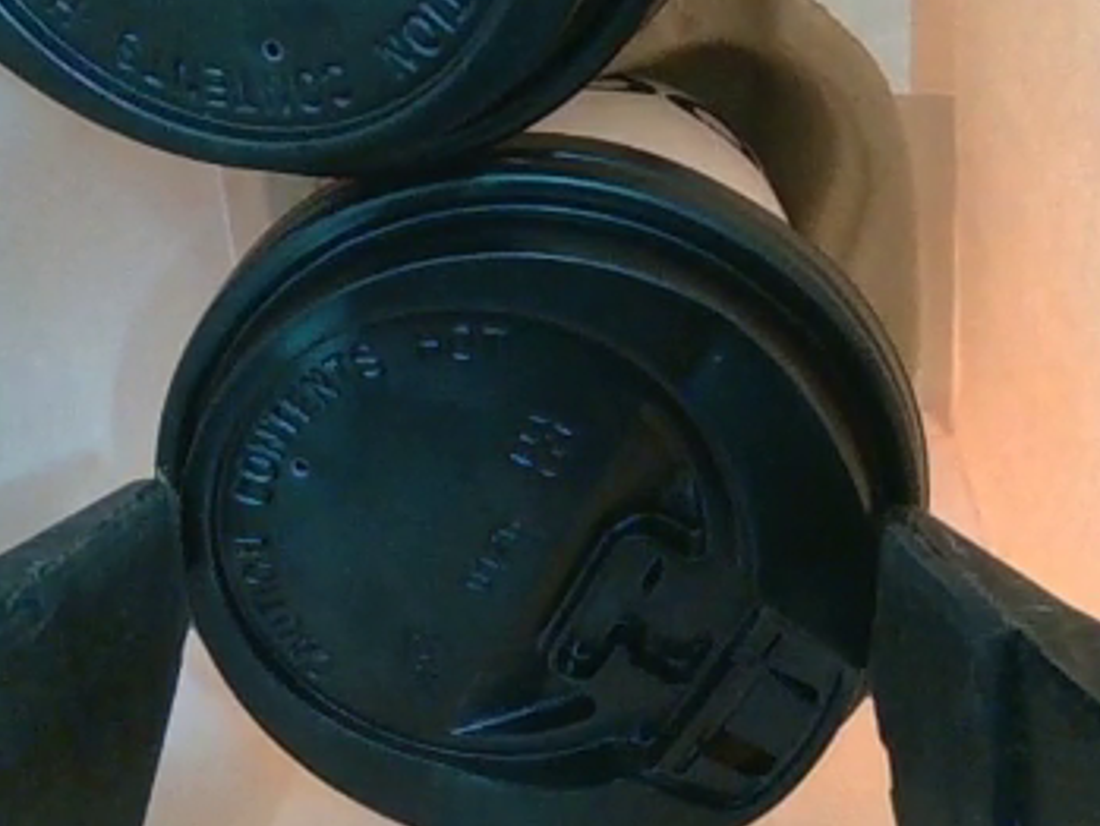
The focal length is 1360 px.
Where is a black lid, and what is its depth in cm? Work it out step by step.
Pixel: (546, 442)
Opposite edges: (202, 325), (864, 656)
Size in the image = √((864 − 202)² + (656 − 325)²) = 740 px
Actual size ≈ 7.5 cm
Distance from the camera = focal length × actual size ÷ size in the image = 1360 × 7.5 ÷ 740 = 13.8 cm
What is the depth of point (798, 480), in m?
0.13
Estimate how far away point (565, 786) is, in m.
0.14
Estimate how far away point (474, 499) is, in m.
0.13
